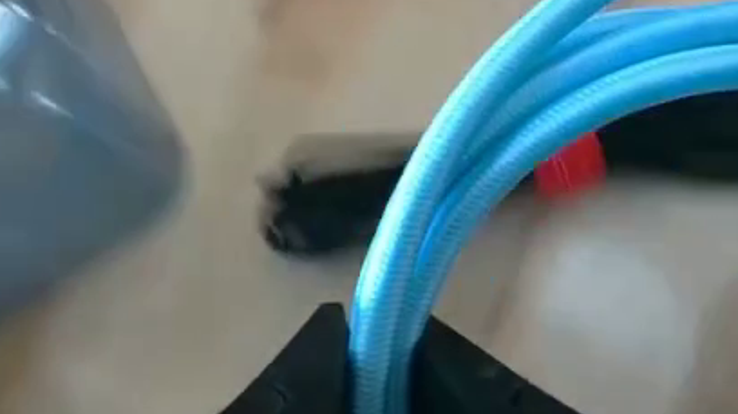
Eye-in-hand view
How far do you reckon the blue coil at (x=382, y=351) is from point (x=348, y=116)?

Roughly 5.3 inches.

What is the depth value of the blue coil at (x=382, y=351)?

Looks like 3.3 inches.

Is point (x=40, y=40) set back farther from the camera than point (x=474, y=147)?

Yes

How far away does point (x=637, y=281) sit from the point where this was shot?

Around 7.3 inches.

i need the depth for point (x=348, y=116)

Roughly 8.2 inches from the viewpoint.

